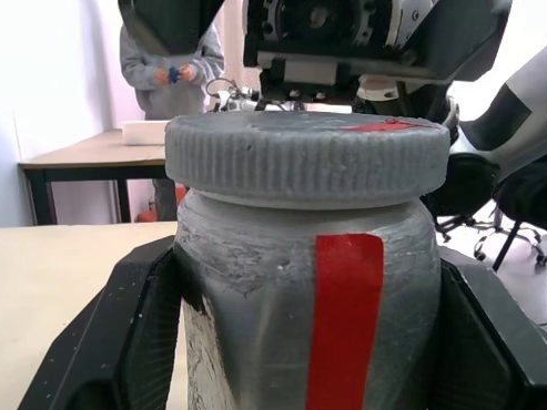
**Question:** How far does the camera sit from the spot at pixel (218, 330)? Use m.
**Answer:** 0.075

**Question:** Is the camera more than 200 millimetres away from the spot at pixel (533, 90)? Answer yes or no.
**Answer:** Yes

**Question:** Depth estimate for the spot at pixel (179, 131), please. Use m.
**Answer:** 0.075

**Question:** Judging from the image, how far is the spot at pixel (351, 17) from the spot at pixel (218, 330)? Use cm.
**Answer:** 11.5

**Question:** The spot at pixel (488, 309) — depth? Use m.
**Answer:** 0.069

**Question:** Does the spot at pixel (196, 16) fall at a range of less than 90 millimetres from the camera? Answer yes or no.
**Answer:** No

